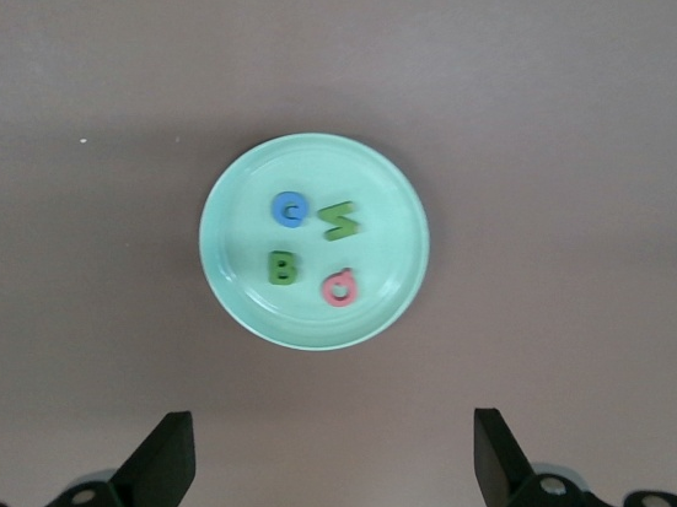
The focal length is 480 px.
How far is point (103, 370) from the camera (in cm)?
47.0
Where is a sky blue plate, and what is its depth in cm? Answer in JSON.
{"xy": [309, 280], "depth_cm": 44.3}
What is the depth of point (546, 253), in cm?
44.4
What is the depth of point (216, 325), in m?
0.459
